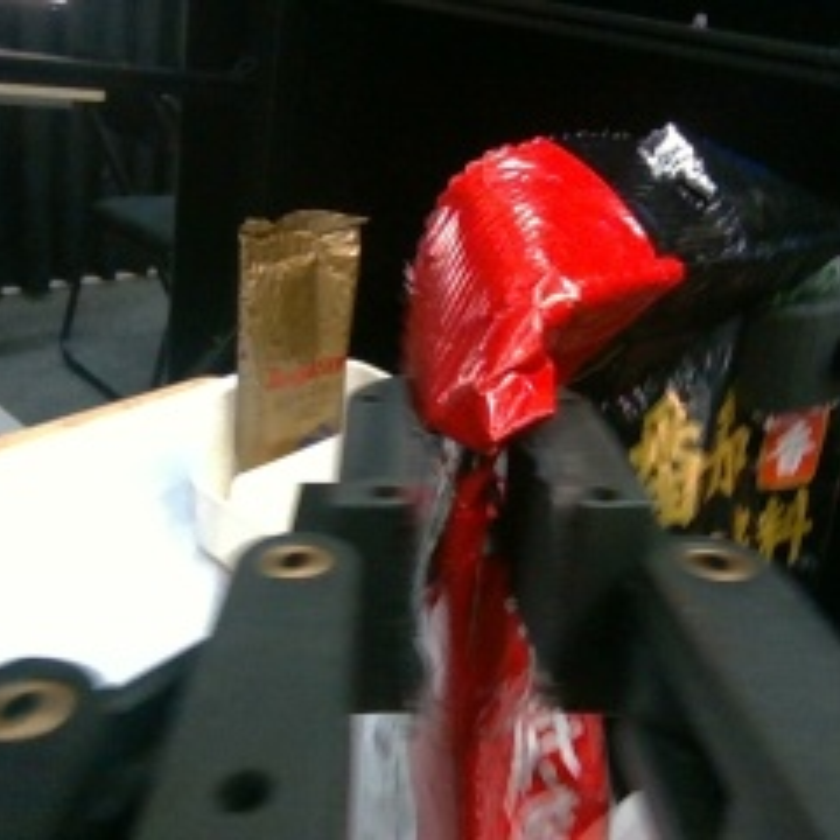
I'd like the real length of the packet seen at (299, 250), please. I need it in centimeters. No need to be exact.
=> 14 centimetres
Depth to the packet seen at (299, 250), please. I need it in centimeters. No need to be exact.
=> 42 centimetres
